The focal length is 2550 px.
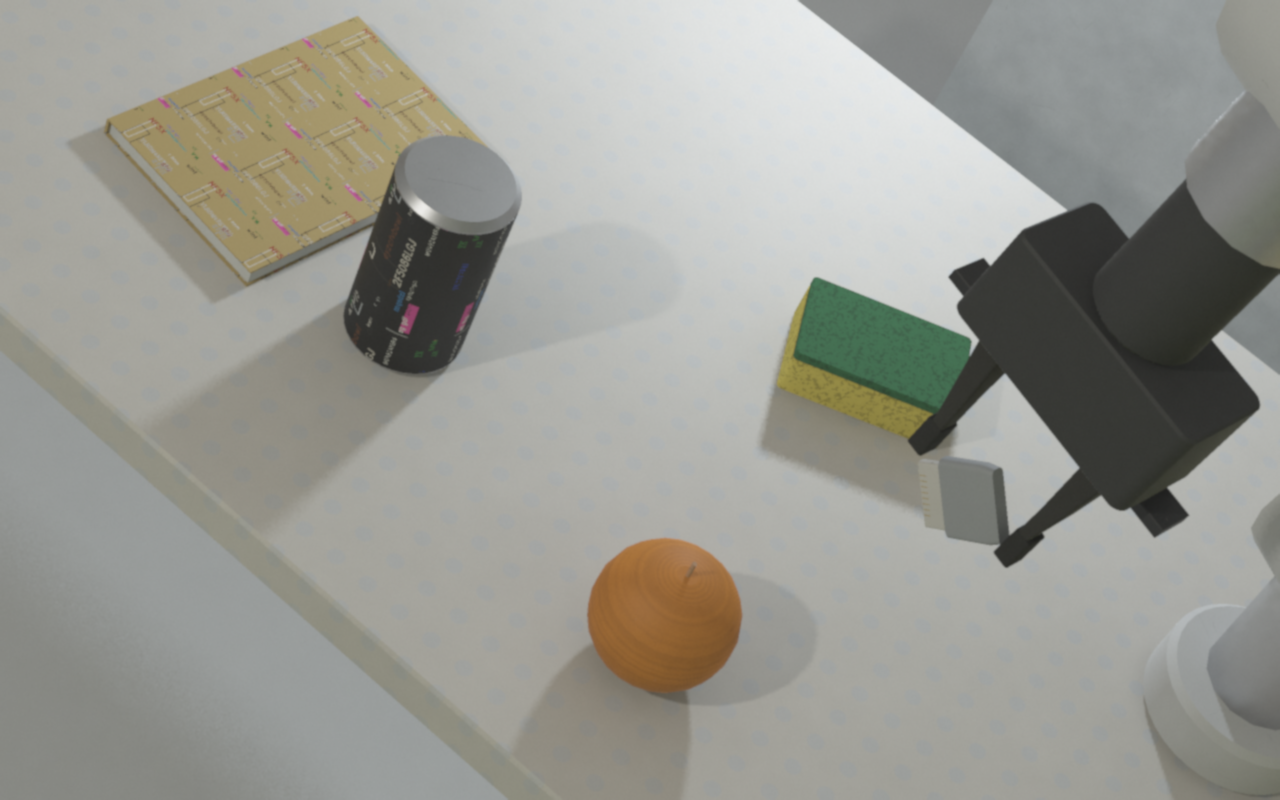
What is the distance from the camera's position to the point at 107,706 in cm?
207.9

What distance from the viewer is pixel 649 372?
1.404m

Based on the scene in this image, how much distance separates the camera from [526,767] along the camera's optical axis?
1220 mm

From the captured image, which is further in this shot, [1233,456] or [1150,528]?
[1233,456]

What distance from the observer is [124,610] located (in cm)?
214.0

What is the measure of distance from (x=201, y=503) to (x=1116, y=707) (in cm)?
49.5

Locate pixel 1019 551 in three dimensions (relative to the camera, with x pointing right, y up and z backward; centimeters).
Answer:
(15.3, -6.1, -103.0)

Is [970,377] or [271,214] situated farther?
[271,214]

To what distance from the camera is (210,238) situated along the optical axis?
135.8cm

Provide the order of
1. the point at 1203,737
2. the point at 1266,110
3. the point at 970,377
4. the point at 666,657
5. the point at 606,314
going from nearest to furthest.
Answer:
the point at 1266,110, the point at 970,377, the point at 666,657, the point at 1203,737, the point at 606,314

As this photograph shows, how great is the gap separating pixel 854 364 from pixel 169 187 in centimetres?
38.5

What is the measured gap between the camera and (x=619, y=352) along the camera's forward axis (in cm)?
140.6

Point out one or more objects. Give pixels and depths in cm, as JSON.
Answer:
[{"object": "book", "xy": [285, 146], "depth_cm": 140.5}, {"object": "can", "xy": [431, 254], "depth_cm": 127.2}]

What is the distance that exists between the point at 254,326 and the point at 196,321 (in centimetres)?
3.0

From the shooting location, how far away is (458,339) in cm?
133.8

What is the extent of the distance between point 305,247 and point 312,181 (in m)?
0.046

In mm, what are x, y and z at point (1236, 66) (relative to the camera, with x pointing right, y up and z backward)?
(206, 115, -878)

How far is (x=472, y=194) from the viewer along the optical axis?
4.171 ft
